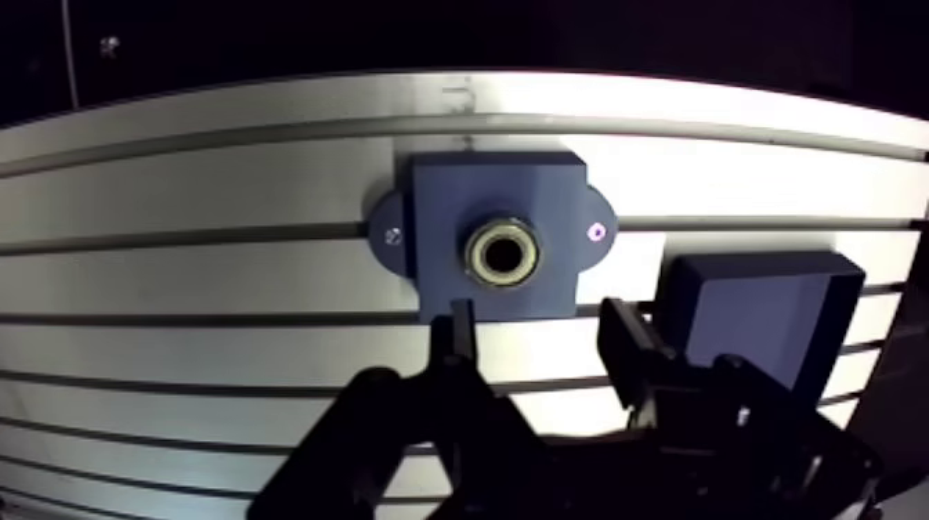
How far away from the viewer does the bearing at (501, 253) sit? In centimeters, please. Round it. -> The bearing at (501, 253) sits about 23 cm away.
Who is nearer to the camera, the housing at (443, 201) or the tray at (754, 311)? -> Pretty sure it's the housing.
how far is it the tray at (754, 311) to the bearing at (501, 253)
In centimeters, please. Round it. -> Straight line: 17 cm.
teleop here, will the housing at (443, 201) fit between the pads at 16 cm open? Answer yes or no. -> yes
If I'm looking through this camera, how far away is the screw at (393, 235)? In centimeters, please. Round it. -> Depth: 24 cm.
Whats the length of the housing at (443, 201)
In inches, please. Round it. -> 5 in end to end.
